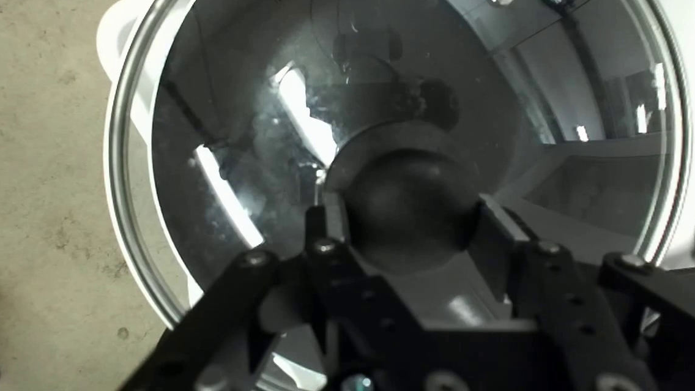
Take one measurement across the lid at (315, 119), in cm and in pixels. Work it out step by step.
Actual size ≈ 26.2 cm
Endpoints: (108, 148), (679, 70)
Size in the image = √((679 − 108)² + (148 − 70)²) = 576 px
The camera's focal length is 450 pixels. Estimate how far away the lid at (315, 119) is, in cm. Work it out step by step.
Depth = focal length × actual size ÷ size in the image = 450 × 26.2 ÷ 576 = 20.5 cm
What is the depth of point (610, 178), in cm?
21.1
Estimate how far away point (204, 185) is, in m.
0.223
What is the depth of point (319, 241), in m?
0.128
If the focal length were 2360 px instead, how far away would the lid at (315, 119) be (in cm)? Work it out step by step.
Depth = focal length × actual size ÷ size in the image = 2360 × 26.2 ÷ 576 = 107.3 cm
